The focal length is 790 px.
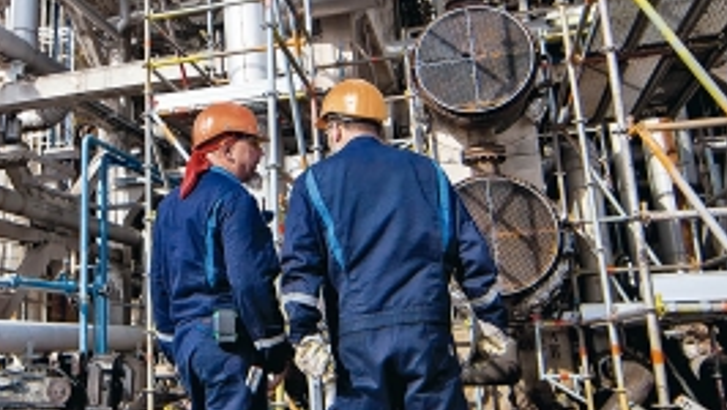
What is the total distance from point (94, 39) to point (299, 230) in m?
12.7

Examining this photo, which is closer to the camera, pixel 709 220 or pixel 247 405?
pixel 247 405

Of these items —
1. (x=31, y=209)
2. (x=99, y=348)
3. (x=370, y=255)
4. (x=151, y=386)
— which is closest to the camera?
(x=370, y=255)

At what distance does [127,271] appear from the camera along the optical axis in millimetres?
12684

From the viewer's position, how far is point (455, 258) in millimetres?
2680

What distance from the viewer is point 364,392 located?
241 centimetres

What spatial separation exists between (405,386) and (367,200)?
22.8 inches

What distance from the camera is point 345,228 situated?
8.41 feet

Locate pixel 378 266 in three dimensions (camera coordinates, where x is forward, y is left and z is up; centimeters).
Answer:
(248, -3, -19)

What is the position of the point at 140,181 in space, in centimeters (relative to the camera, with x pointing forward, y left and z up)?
(1155, 339, 35)

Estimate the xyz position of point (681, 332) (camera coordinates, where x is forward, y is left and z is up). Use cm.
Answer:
(704, -257, -103)

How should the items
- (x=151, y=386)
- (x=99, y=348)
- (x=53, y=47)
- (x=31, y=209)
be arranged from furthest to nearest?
(x=53, y=47) > (x=31, y=209) > (x=99, y=348) > (x=151, y=386)

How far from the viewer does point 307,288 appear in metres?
2.52

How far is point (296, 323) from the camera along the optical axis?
8.20 ft

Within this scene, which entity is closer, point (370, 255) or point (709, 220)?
point (370, 255)

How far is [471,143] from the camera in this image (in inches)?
259

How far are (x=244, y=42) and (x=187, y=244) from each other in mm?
5186

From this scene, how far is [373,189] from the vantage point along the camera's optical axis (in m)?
2.58

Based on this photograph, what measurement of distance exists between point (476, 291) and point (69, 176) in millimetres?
13082

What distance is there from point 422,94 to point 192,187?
3.82 metres

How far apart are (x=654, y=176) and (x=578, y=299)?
1558 millimetres

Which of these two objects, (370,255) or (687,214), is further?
(687,214)

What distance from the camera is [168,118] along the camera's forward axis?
263 inches
